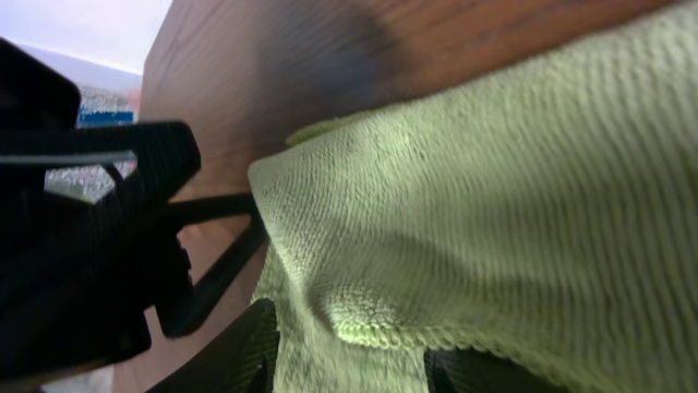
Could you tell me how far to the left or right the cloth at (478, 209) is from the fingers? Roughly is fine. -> Right by 3 cm.
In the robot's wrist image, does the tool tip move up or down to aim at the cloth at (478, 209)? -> Up.
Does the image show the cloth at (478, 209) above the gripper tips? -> Yes.
